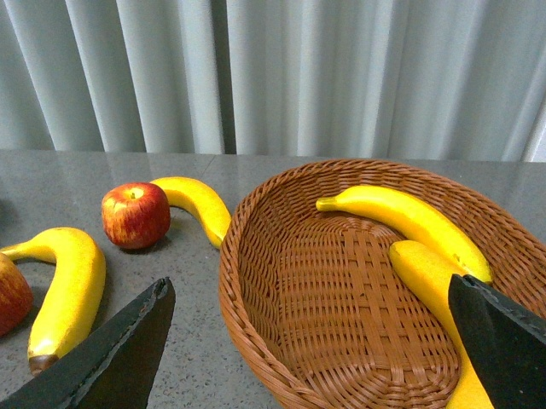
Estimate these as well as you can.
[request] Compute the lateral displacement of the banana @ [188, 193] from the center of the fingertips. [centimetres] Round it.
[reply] left 11 centimetres
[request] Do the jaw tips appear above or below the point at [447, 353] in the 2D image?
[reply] above
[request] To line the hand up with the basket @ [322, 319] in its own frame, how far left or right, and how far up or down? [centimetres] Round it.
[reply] right 3 centimetres and down 15 centimetres
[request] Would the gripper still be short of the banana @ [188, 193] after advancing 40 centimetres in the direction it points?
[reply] no
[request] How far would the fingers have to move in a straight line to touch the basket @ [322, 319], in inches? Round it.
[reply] ~8 inches
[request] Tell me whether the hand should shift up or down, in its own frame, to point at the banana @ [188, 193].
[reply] down
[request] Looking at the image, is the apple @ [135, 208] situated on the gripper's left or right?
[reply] left
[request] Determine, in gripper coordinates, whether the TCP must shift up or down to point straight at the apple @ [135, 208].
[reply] down
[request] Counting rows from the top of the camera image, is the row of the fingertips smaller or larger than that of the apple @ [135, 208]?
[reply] larger
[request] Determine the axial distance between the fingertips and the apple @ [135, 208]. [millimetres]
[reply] ~228 millimetres
